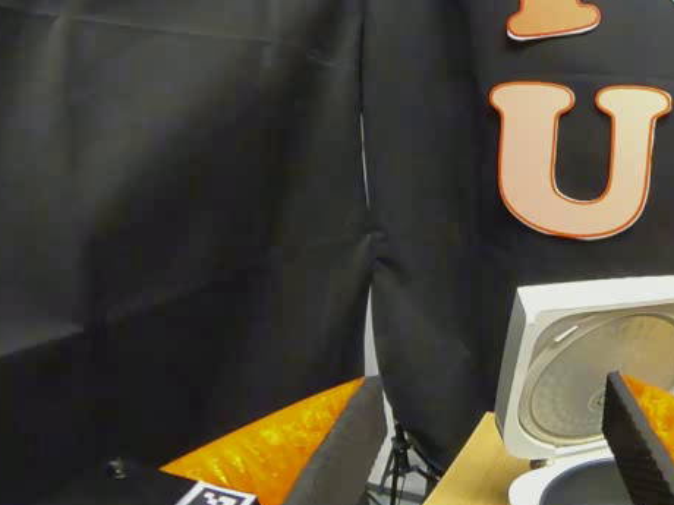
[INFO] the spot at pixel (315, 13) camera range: 77 cm
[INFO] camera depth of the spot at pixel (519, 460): 67 cm
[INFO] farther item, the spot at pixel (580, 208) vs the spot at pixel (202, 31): The spot at pixel (580, 208)
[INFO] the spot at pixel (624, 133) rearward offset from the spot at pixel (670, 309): 29 cm
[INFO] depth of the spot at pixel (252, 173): 72 cm
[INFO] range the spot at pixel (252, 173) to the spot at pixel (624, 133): 61 cm
